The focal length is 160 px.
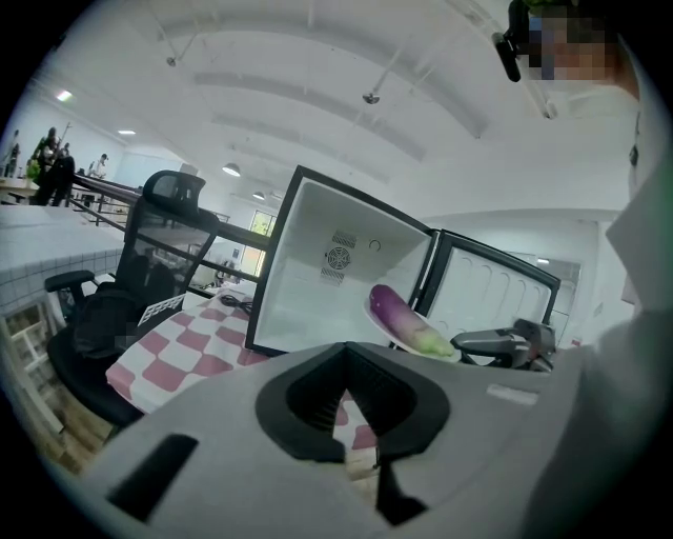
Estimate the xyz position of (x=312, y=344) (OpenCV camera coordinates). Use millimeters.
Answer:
(-83, 232, 448)

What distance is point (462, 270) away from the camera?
368 millimetres

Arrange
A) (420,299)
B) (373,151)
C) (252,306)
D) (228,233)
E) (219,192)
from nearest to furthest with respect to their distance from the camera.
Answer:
(252,306) → (420,299) → (228,233) → (373,151) → (219,192)

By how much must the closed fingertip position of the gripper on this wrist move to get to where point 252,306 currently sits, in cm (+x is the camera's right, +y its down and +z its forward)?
(-22.1, 4.1, 24.3)

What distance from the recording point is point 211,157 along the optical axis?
3557 millimetres

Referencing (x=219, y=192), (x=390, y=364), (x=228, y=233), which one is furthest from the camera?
(x=219, y=192)

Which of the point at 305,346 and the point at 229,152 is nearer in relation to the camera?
the point at 305,346

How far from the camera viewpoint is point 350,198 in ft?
1.19

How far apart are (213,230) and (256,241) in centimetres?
20.4

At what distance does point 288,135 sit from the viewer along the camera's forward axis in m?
3.03

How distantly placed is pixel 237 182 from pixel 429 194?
233.10 inches

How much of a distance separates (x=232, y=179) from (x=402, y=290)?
6.52m

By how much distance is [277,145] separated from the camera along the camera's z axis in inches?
132.50

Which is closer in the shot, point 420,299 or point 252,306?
point 252,306

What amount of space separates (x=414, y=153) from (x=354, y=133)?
1378 millimetres

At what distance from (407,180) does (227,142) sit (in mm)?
4929

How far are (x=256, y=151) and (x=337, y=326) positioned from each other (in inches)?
203.39

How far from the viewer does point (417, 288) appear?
429 millimetres

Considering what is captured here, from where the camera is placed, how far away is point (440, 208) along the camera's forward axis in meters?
2.40

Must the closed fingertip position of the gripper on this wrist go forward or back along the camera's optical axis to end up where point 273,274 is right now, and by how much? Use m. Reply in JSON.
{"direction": "forward", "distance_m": 0.251}

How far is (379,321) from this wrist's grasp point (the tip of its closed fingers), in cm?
9.7

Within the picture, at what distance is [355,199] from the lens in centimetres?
36.5

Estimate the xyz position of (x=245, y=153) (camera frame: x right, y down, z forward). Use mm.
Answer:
(-2759, -3349, 3628)

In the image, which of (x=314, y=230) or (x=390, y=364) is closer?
(x=390, y=364)

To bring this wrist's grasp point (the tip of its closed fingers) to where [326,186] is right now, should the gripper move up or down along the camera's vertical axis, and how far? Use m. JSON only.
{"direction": "up", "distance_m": 0.242}

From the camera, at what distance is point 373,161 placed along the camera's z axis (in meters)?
3.48

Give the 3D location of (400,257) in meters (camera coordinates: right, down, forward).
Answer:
(0.210, -0.038, 0.539)
